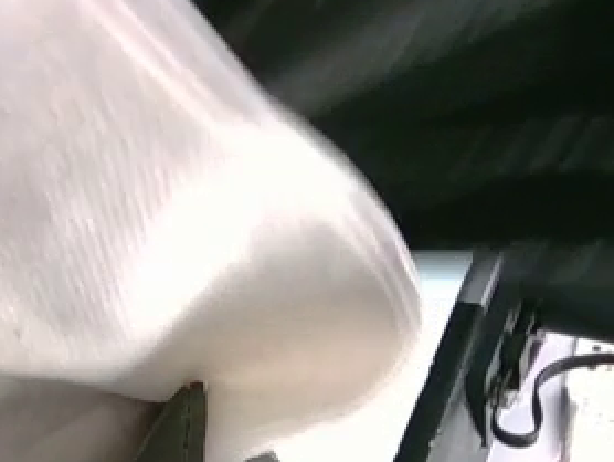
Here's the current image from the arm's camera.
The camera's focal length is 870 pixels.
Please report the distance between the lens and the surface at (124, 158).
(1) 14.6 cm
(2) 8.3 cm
(2) 8.3 cm
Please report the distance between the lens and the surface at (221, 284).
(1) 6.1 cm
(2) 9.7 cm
(2) 9.7 cm
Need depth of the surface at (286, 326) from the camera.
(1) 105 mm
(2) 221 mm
(1) 105 mm
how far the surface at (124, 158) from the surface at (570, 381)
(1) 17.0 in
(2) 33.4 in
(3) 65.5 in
(2) 33.4 in
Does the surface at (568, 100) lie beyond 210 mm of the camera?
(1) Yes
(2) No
(2) No
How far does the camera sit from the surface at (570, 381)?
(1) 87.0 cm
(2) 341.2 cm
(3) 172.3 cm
(1) 87.0 cm
